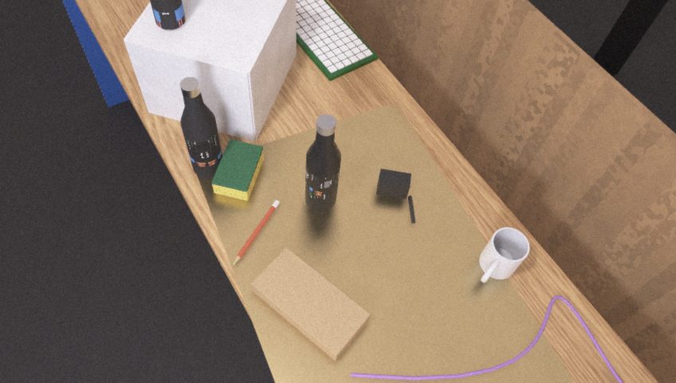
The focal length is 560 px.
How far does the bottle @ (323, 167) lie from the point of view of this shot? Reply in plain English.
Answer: 93.5 cm from the camera.
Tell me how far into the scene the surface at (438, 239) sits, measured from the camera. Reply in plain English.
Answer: The camera is 104.2 cm from the surface at (438, 239).
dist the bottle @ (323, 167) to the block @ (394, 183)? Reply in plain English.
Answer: ~17.4 cm
